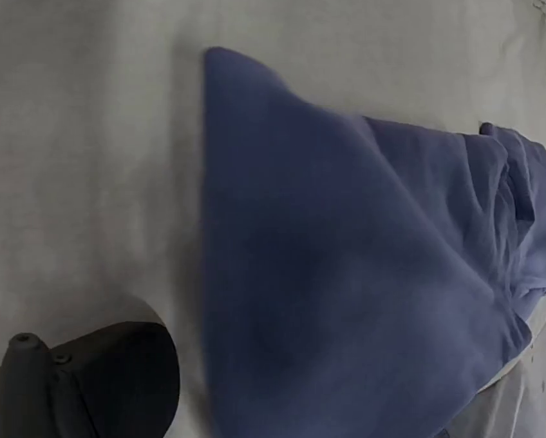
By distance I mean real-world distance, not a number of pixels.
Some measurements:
Length of the straight line joining the spot at pixel (111, 248) and the spot at pixel (178, 75)?
Answer: Straight line: 54 mm.
How far is the spot at pixel (445, 58) from where the picture was taken?
Answer: Roughly 232 mm.
Need depth of the spot at pixel (197, 8) from the camera.
Answer: About 108 mm.
Work out how far the spot at pixel (82, 274) is from the camera's viewpoint.
Answer: 88 mm, roughly.
What distance separates the spot at pixel (111, 248) from the camera?
Answer: The depth is 93 mm.
How far would I have to move to get from the spot at pixel (228, 68) to the spot at pixel (183, 71) in a straight line?
Answer: I get 15 mm.
